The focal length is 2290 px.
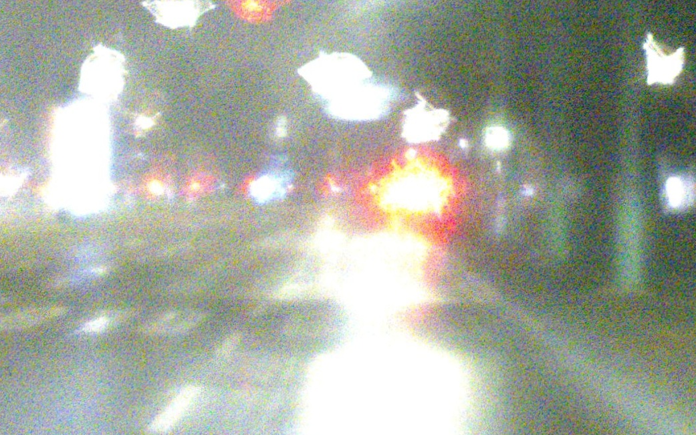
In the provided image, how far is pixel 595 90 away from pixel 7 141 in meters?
11.1

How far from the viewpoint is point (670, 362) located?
701 inches

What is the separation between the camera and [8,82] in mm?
42918

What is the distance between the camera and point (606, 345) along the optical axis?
20.1 metres

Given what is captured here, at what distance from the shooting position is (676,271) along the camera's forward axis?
91.1 ft

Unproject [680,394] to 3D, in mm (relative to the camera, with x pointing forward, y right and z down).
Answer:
(15029, 2185, 1159)

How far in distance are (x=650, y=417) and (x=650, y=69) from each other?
533 inches

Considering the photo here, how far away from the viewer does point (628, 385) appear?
1637 cm

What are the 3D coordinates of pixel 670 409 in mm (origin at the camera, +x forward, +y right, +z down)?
(14588, 2057, 1219)

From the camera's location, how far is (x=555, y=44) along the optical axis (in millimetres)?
42653

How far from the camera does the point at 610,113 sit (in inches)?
1677

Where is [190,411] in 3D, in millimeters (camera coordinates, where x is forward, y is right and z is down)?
(15160, -1036, 1269)

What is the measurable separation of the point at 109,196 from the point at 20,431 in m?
34.7

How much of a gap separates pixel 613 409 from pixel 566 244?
88.5ft

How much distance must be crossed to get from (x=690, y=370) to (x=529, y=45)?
32.4 m

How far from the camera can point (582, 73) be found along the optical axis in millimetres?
37888

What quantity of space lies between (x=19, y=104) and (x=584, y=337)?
23.7m

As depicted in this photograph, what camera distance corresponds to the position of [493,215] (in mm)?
42820
